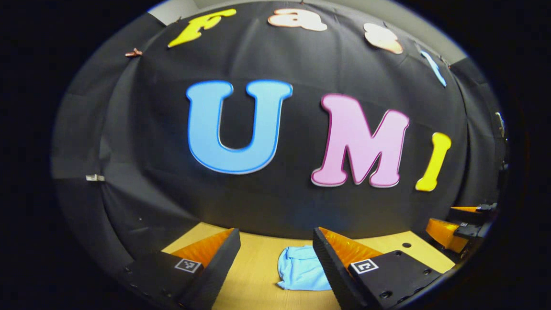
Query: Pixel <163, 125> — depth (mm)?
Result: 448mm or so.
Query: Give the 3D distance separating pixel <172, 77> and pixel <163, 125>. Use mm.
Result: Roughly 225mm.
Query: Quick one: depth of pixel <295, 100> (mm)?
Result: Maybe 419mm.
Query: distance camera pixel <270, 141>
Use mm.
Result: 427mm from the camera.
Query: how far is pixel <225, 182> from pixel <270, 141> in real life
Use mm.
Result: roughly 207mm
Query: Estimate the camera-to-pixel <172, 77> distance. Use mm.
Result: It's roughly 431mm from the lens.
